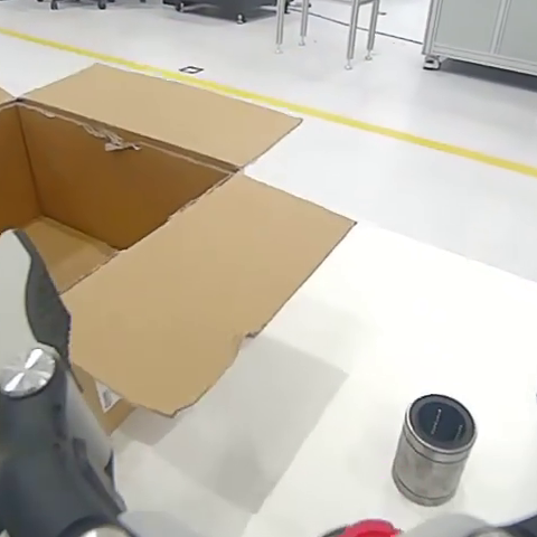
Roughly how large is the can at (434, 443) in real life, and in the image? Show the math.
Physical size ≈ 8.1 cm
Opposite edges: (418, 502), (448, 397)
Apparent size = √((448 − 418)² + (502 − 397)²) = 109 px
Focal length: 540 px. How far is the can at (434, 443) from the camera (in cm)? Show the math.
Distance from the camera = focal length × physical size ÷ apparent size = 540 × 8.1 ÷ 109 = 40.1 cm
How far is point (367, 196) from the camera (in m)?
2.12
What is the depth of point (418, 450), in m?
0.38
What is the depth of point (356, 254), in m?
0.66
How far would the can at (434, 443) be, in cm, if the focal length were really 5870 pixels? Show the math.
Distance from the camera = focal length × physical size ÷ apparent size = 5870 × 8.1 ÷ 109 = 436.2 cm
